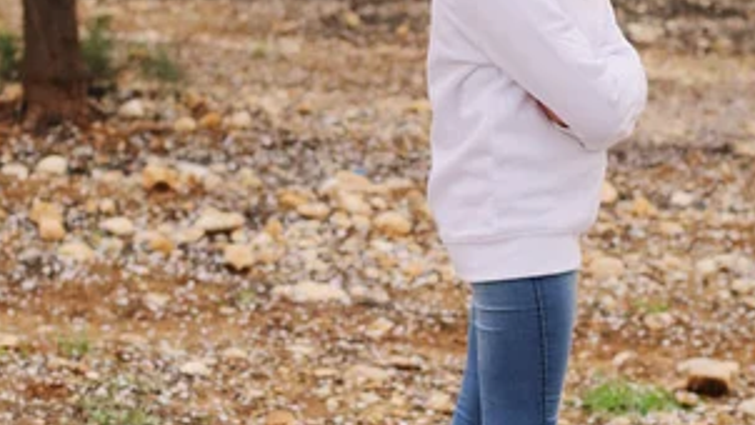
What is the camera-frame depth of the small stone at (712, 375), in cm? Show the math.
Edge pixels: (682, 377), (737, 377)
Physical size across the view ~ 20.0 cm
Size in pixels = 737 - 682 = 55 px
Focal length ~ 1660 px
Depth = focal length * physical size / size in pixels = 1660 * 20.0 / 55 = 603.6 cm
